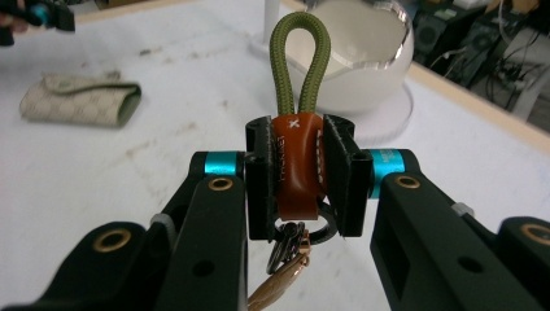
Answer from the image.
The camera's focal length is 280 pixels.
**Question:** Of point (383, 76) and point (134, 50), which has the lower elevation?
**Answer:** Point (134, 50) is lower.

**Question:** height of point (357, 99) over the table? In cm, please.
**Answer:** It's 5.1cm up.

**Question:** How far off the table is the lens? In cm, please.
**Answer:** The camera is at 21.4cm.

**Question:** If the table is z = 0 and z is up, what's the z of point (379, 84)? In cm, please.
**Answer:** Its height is 6.9cm.

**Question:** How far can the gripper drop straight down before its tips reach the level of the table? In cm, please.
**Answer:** The drop is 12.6cm.

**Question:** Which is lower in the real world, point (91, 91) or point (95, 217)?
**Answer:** It's point (95, 217).

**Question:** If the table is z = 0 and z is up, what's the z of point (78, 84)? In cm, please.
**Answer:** It's 3.1cm up.

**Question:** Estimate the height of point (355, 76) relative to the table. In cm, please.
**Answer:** Its height is 8.1cm.

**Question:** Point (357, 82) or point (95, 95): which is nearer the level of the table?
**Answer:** It's point (95, 95).

